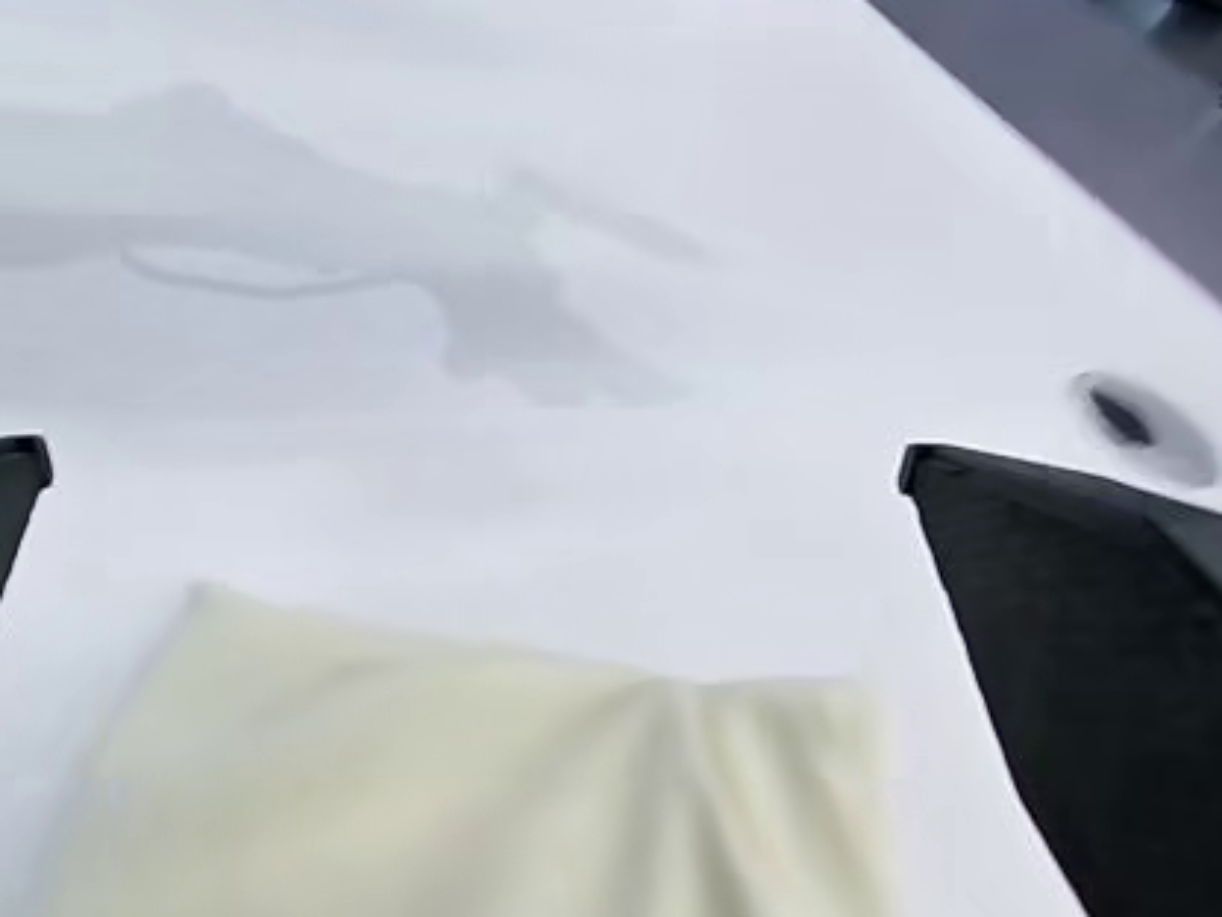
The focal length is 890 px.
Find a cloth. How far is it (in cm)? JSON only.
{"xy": [356, 842], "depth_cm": 16.7}
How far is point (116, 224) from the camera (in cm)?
26.8
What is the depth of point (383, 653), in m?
0.20
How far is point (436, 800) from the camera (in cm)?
17.6
